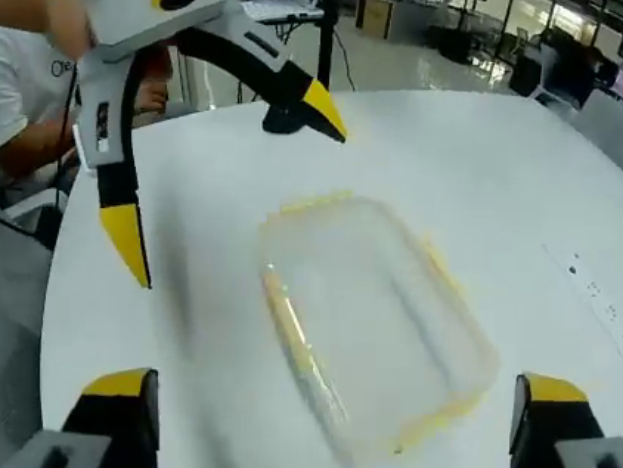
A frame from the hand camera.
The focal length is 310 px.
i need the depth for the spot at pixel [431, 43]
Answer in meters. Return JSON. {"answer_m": 4.239}
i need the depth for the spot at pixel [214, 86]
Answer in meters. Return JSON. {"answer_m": 2.389}
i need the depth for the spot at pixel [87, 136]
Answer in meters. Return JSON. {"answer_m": 0.126}
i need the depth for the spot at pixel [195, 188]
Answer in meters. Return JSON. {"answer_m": 0.357}
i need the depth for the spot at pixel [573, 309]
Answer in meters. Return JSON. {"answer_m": 0.253}
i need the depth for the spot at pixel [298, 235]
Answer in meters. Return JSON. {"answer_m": 0.314}
